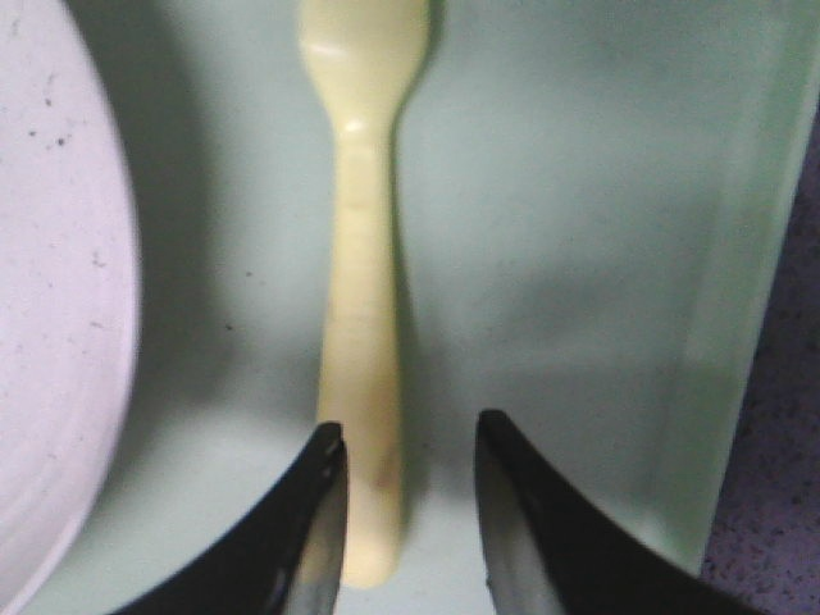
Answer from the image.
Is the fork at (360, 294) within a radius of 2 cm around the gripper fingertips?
No.
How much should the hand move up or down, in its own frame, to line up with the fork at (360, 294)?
2.3 cm up.
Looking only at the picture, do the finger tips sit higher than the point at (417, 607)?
Yes.
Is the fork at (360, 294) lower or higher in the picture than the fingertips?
Higher.
